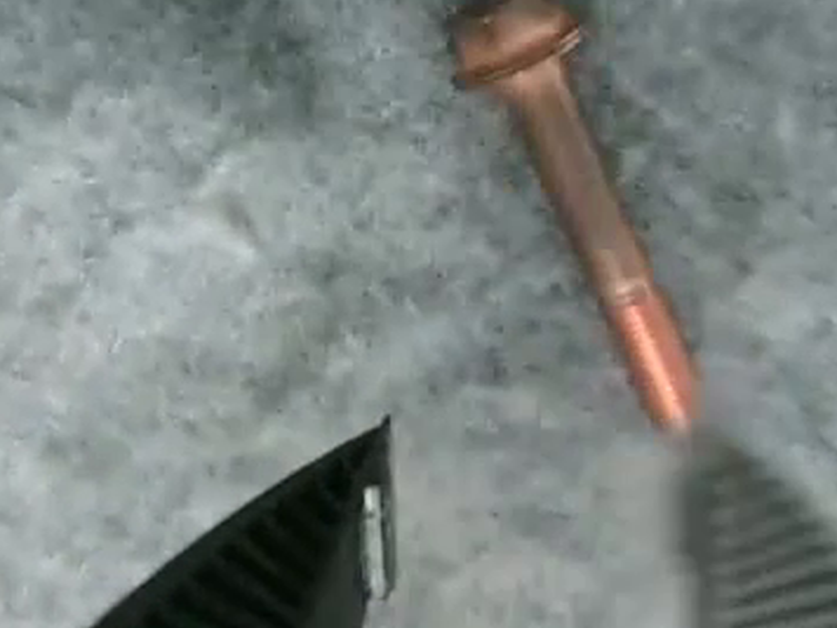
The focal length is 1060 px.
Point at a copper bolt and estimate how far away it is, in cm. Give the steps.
Location: (579, 189)
Opposite edges: (486, 0), (690, 353)
Span in pixels = √((690 − 486)² + (353 − 0)²) = 408 px
Actual span ≈ 6.4 cm
Distance = focal length × actual span / span in pixels = 1060 × 6.4 / 408 = 16.6 cm
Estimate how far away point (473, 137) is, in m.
0.160
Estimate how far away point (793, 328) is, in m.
0.172
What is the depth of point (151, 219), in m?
0.157
